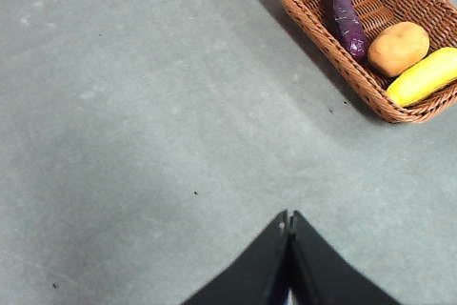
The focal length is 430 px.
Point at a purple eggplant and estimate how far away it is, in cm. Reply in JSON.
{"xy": [348, 30], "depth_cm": 53.7}
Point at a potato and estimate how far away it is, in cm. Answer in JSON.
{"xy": [403, 44], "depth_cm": 51.8}
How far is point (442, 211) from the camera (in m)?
0.484
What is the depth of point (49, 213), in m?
0.413
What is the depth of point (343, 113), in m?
0.530
